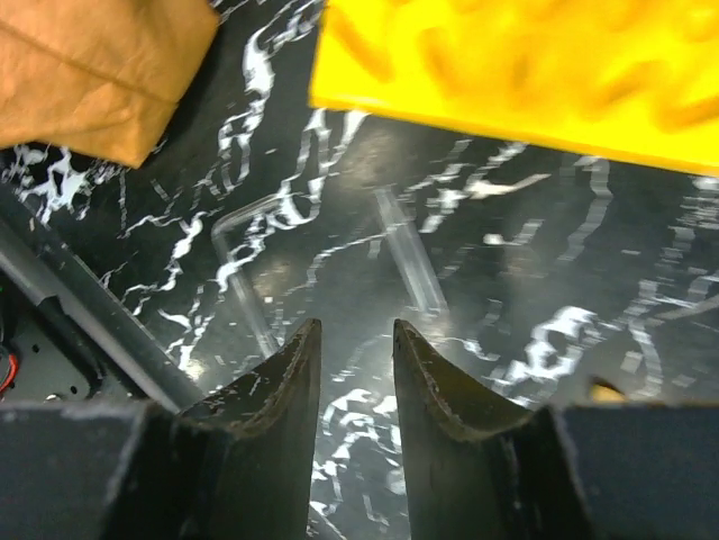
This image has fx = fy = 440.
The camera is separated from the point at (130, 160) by 10 inches.
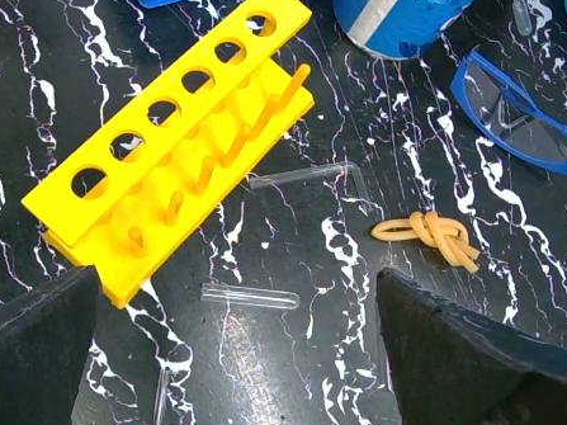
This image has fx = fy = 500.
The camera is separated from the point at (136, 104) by 12 inches.
